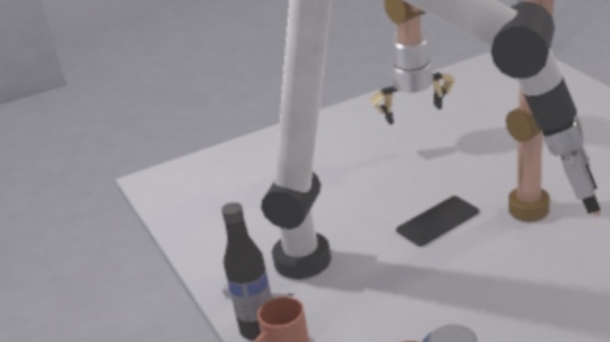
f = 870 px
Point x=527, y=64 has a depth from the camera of 3.6 feet.
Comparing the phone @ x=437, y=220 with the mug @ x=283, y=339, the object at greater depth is the phone.
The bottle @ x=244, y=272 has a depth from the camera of 4.2 feet.
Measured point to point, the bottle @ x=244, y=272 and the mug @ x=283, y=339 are 0.4 feet apart.
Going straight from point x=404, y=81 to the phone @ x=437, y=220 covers 0.9 feet.
